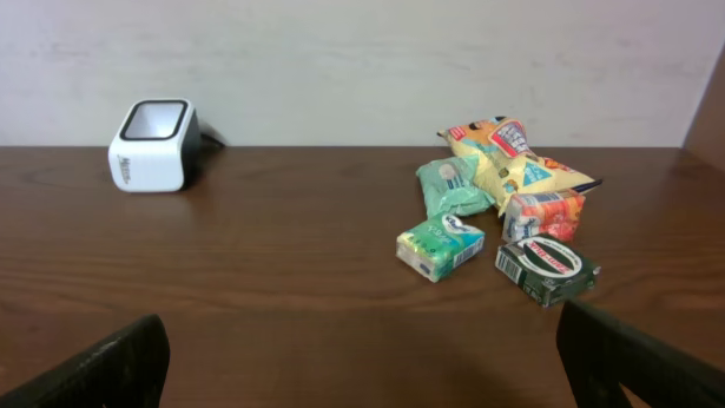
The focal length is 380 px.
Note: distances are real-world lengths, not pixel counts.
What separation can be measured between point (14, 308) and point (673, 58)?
2.780ft

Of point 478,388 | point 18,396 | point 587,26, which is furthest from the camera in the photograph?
point 587,26

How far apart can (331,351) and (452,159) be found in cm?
30.7

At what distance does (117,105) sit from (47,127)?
0.129 meters

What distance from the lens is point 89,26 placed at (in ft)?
1.692

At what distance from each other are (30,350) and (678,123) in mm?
863

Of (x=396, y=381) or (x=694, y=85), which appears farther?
(x=694, y=85)

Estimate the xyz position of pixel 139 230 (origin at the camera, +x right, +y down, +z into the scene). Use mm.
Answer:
(-244, 29, 411)

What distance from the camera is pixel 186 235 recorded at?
1.327ft

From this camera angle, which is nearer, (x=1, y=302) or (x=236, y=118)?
(x=1, y=302)

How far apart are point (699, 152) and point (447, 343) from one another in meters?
0.594

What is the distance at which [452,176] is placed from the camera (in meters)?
0.455

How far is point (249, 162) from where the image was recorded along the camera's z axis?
562 mm

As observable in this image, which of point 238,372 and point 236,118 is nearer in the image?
point 238,372

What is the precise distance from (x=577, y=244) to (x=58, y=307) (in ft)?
1.620

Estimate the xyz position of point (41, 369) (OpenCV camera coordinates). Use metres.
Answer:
(-0.229, 0.118, 0.265)

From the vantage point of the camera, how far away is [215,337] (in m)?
0.293

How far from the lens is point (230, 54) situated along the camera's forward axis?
1.771 ft

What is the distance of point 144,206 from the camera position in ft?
1.479

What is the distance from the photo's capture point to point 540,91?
583mm

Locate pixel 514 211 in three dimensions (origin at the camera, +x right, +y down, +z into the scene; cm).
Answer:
(15.3, 0.8, 38.7)

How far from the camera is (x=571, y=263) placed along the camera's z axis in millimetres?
340

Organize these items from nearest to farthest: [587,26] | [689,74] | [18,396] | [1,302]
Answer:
[18,396] < [1,302] < [587,26] < [689,74]
